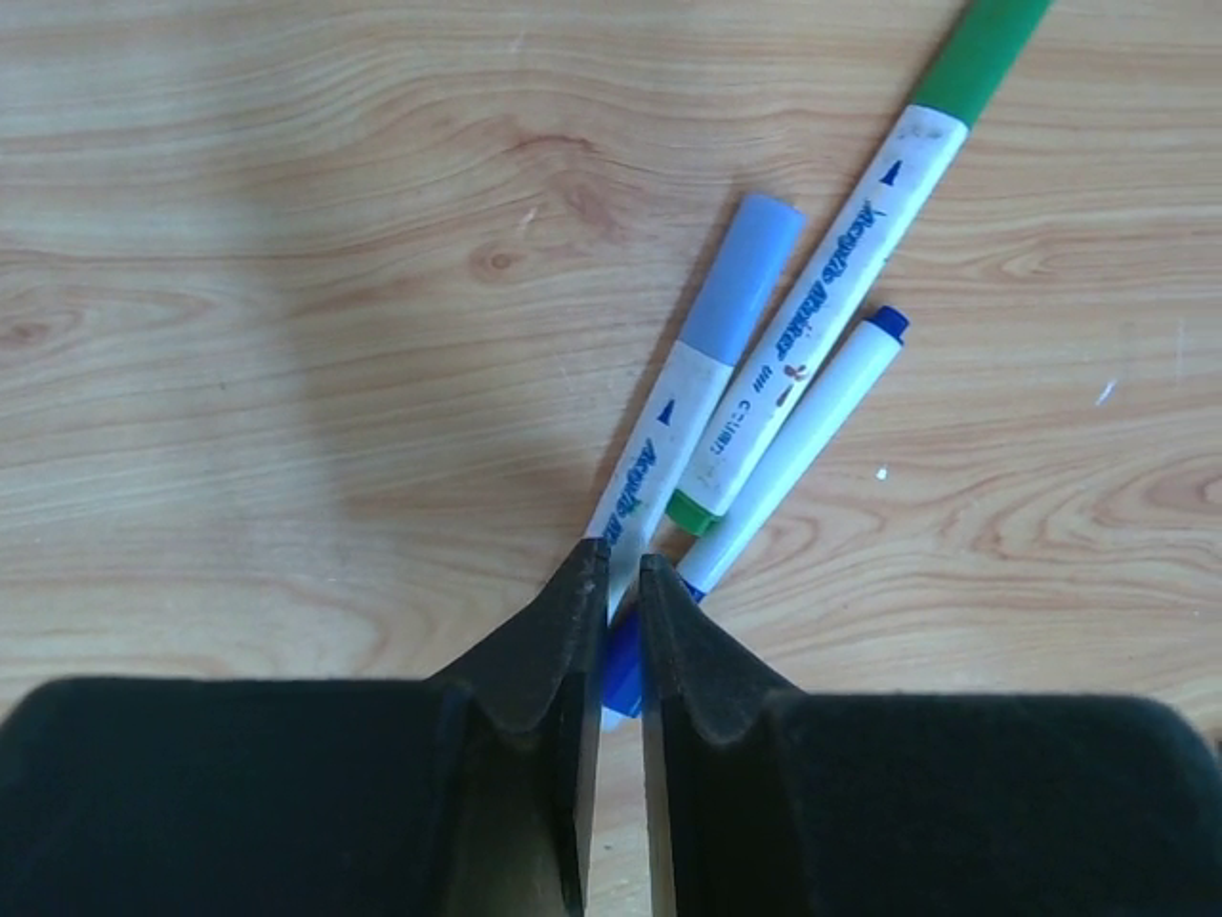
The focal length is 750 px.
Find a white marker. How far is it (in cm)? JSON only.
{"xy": [766, 228], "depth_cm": 13.7}
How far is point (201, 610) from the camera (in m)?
0.14
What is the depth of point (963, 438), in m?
0.18
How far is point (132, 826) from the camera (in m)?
0.03
